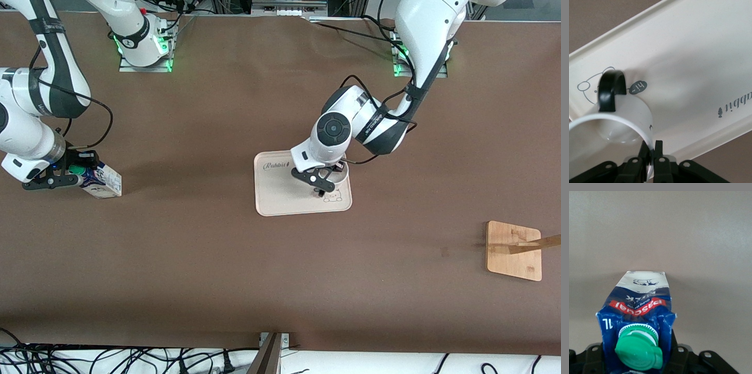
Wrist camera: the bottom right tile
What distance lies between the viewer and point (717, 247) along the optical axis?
0.946 ft

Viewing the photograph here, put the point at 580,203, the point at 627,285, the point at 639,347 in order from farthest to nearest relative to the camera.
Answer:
the point at 580,203 → the point at 627,285 → the point at 639,347

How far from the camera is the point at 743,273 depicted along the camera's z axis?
12.15 inches

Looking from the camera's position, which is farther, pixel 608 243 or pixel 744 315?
pixel 744 315

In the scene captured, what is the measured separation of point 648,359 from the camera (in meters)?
0.112

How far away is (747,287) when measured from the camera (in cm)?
31.7

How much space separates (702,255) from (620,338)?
230 millimetres

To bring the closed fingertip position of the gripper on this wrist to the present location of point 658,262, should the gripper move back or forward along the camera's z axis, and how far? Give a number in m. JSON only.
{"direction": "forward", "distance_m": 0.120}

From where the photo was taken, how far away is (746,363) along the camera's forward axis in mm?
371

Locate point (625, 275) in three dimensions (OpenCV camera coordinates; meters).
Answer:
(-0.062, -0.013, 0.260)

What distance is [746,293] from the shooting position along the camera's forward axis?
1.052 feet

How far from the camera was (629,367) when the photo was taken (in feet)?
0.404

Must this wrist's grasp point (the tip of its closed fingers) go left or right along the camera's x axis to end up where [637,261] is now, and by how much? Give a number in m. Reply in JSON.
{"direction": "left", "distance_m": 0.024}

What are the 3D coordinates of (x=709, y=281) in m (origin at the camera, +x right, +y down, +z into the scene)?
(0.098, -0.001, 0.305)

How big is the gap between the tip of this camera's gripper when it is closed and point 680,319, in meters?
0.170

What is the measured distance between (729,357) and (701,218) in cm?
32.4

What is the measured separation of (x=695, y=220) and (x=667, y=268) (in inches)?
3.98

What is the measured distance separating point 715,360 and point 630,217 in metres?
0.245

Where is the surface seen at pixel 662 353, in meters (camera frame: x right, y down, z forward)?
(0.002, 0.059, 0.122)

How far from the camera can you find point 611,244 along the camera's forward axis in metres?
0.265

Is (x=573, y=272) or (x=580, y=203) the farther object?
(x=573, y=272)

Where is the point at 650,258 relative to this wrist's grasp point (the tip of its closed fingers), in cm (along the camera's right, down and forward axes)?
(0.0, -10.5, 11.6)

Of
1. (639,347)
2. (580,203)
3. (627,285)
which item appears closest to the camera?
(639,347)

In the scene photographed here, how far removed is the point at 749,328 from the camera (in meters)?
0.345

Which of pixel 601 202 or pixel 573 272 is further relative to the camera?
pixel 573 272

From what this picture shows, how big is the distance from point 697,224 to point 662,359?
0.239m
